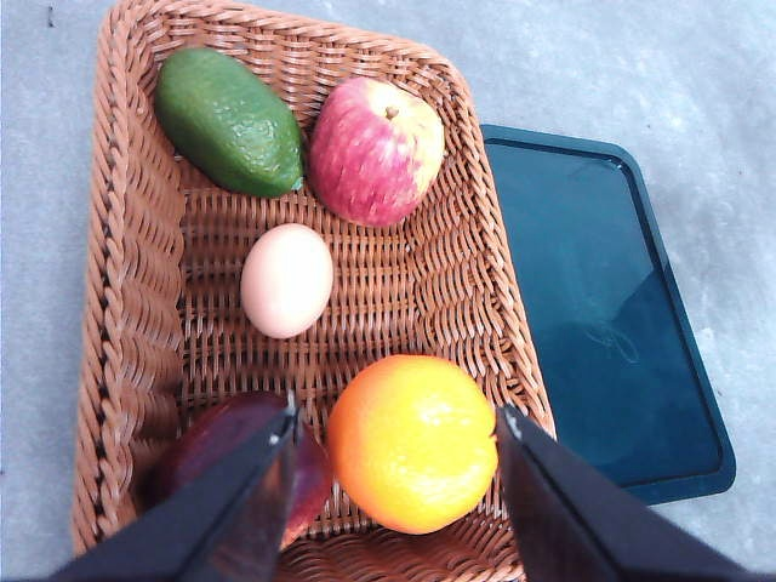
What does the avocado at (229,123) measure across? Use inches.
2.1
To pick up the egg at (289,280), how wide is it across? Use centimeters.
4.3
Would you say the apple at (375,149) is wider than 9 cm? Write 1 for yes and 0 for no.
0
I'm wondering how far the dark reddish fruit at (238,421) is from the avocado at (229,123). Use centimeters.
14.2
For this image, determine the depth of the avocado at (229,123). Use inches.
10.4
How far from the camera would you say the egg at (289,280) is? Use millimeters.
255
